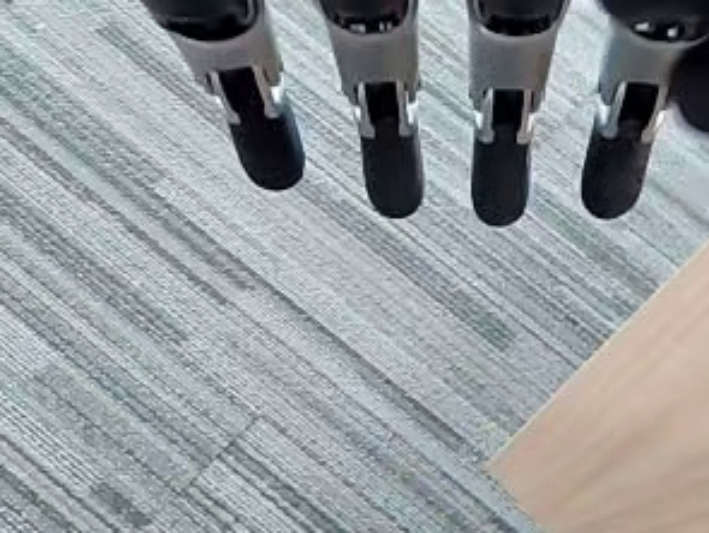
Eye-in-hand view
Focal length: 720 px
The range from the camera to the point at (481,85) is 5.8 inches.
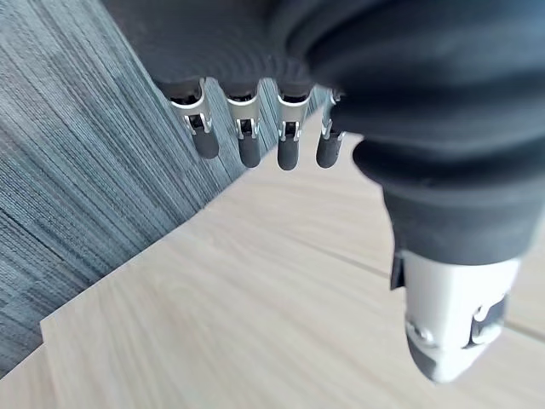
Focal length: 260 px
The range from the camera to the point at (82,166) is 21.2 inches.
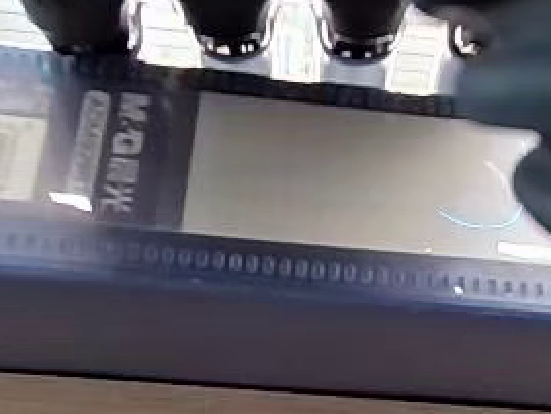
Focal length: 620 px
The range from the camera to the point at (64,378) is 5.8 inches.
